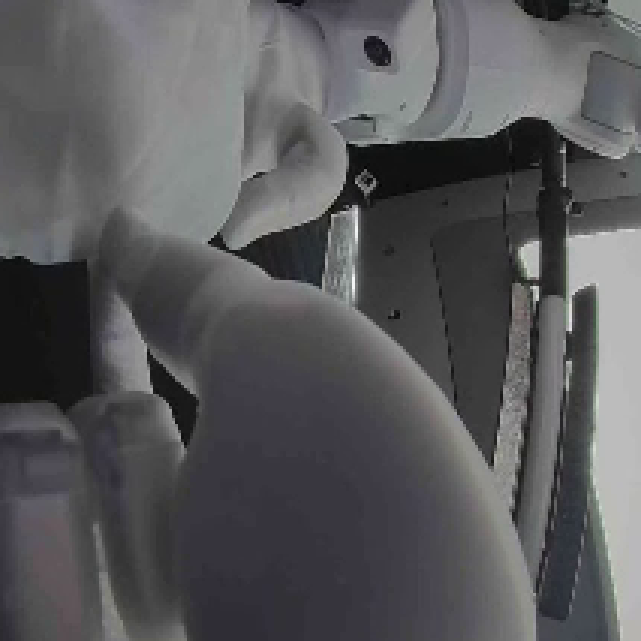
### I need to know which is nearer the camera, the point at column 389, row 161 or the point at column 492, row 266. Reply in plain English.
The point at column 492, row 266 is closer to the camera.

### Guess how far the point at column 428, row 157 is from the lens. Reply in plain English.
Close to 2.88 meters.

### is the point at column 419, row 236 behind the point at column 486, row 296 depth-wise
yes

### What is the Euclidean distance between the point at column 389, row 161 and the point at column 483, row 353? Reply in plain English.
Approximately 1.51 meters.

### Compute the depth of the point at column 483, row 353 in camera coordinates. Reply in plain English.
Looks like 1.91 meters.

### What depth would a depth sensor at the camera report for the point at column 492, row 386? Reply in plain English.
The camera is 1.78 meters from the point at column 492, row 386.

